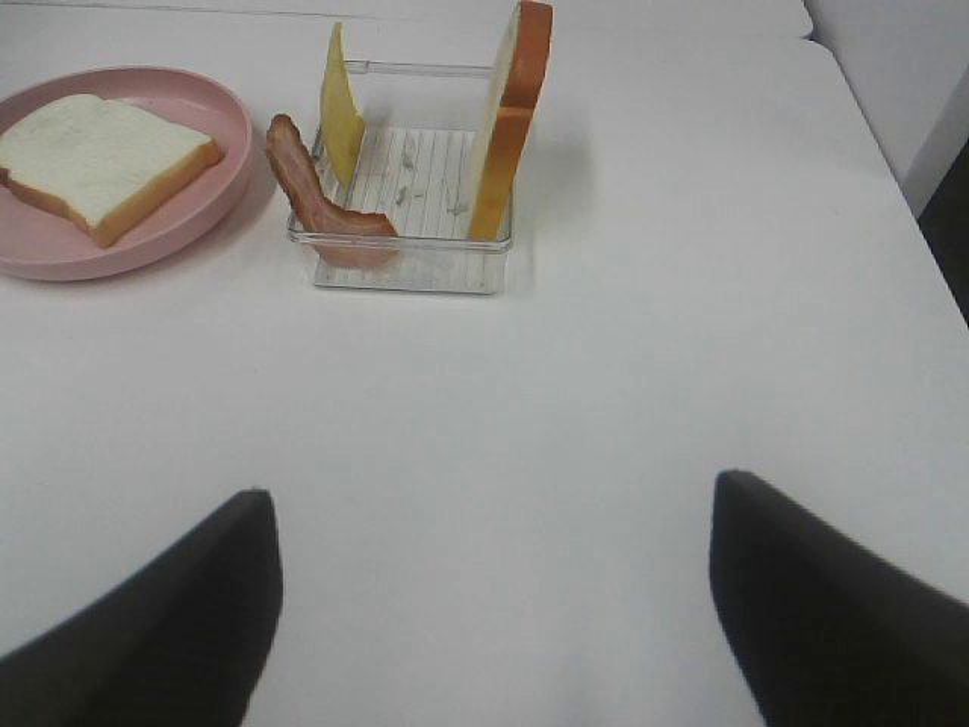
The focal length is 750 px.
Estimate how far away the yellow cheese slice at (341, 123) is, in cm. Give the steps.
Actual span: about 9.5 cm
Edge pixels: (331, 36), (349, 180)
Apparent span = sqrt((349 - 331)^2 + (180 - 36)^2) = 145 px
Distance = focal length * actual span / apparent span = 750 * 9.5 / 145 = 49.1 cm
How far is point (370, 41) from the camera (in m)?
0.659
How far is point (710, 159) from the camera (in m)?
0.566
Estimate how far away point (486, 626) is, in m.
0.345
